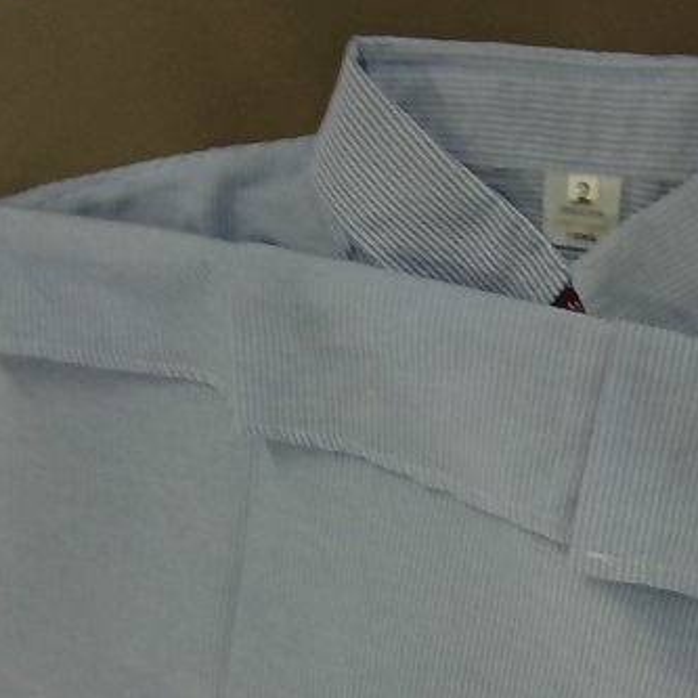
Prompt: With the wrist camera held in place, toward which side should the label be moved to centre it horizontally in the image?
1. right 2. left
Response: 2

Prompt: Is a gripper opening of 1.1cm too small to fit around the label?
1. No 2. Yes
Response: 2

